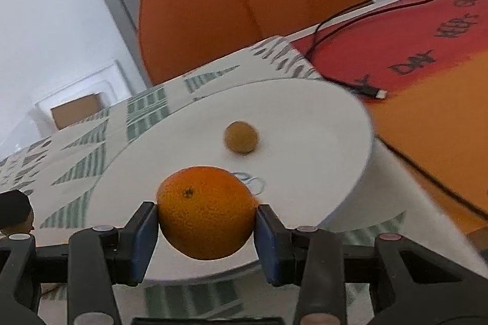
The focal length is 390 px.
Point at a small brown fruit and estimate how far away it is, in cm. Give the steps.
Pixel: (241, 138)
Opposite edges: (224, 138), (258, 138)
Apparent size = 258 - 224 = 34 px
Physical size ~ 2.7 cm
Distance = focal length * physical size / apparent size = 390 * 2.7 / 34 = 31.0 cm
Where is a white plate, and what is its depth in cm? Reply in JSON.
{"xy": [310, 159], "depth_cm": 25.8}
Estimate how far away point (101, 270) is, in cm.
7.4
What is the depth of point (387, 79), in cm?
33.8
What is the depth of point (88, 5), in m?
1.624
